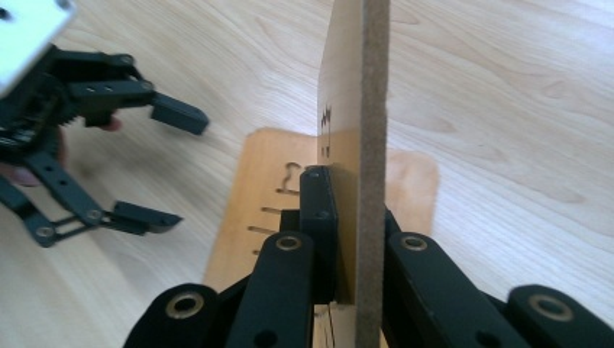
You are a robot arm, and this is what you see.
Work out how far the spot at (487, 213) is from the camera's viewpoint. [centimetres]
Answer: In this image, the depth of the spot at (487, 213) is roughly 19.6 centimetres.
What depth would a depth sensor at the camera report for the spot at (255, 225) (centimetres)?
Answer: Along the camera's viewing axis, the spot at (255, 225) is 22.0 centimetres out.
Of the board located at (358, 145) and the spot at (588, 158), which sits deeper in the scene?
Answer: When the board located at (358, 145) and the spot at (588, 158) are compared by camera distance, the farther is the spot at (588, 158).
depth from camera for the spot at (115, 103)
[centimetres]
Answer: The spot at (115, 103) appears at a camera distance of 20.6 centimetres.
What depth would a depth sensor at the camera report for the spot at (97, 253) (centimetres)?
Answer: The spot at (97, 253) appears at a camera distance of 25.4 centimetres.
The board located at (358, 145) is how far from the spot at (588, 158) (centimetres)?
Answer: distance from the spot at (588, 158) to the board located at (358, 145) is roughly 21.0 centimetres
